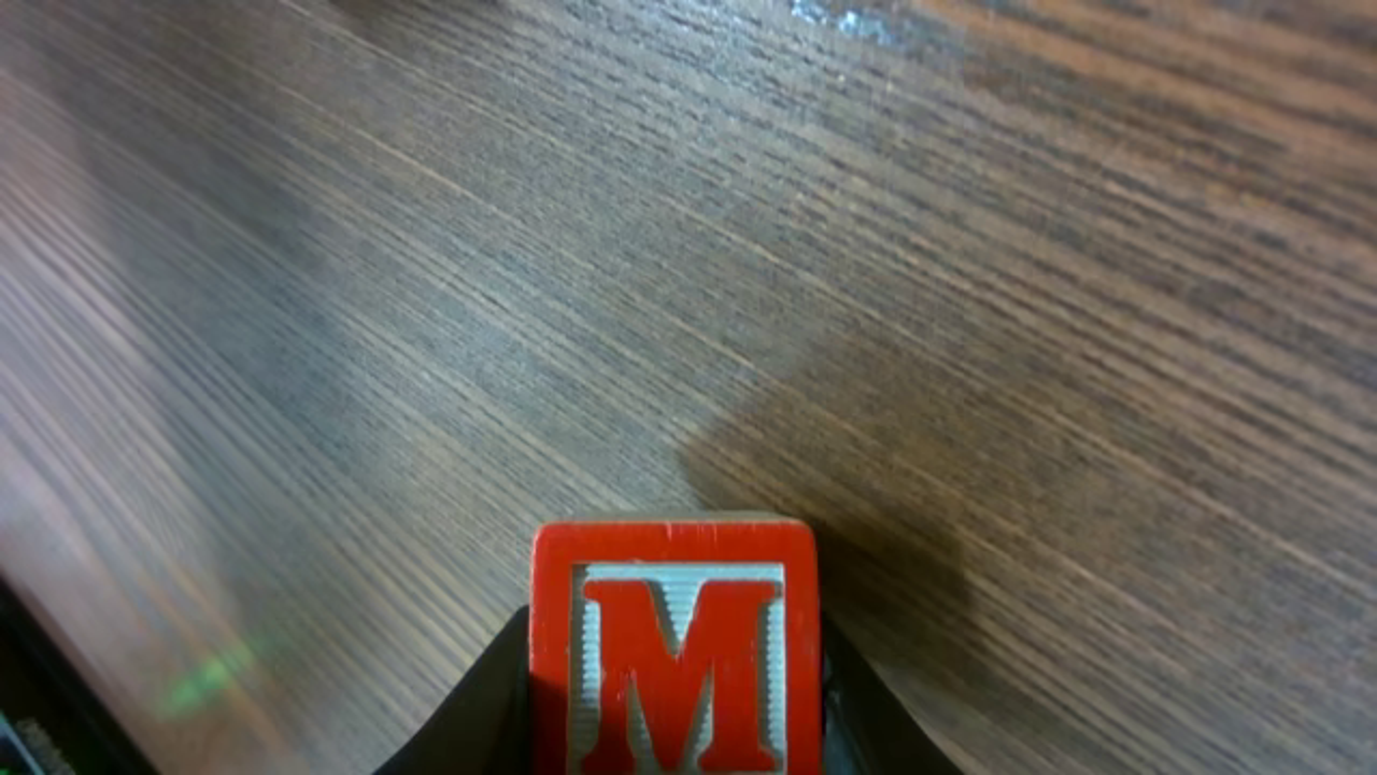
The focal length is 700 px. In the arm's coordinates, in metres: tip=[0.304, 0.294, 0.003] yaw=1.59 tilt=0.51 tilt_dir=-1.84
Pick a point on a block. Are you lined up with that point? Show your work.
Block: at (676, 649)
Spot straight below the gripper: (729, 586)
Gap right in the picture ≈ 0.009 m, after correcting for the viewing angle (in raw pixels, the point is left of the landing spot)
Gap up in the picture ≈ 0.014 m, after correcting for the viewing angle (in raw pixels, the point is below the landing spot)
Picture right, in the arm's axes = (cos(yaw), sin(yaw)) = (cos(1.59), sin(1.59)) = (-0.019, 1.000)
Picture up, in the arm's axes = (-sin(yaw), cos(yaw)) = (-1.000, -0.019)
Move = gap right × picture right + gap up × picture up = 0.009 × (-0.019, 1.000) + 0.014 × (-1.000, -0.019) = (-0.014, 0.009) m
Target = tip + move = (0.304, 0.294) + (-0.014, 0.009) = (0.290, 0.303) m
Distance to move = √((-0.014)² + 0.009²) = 0.017 m
Lined up (within 0.02 m)? 0.017 < 0.02, so yes
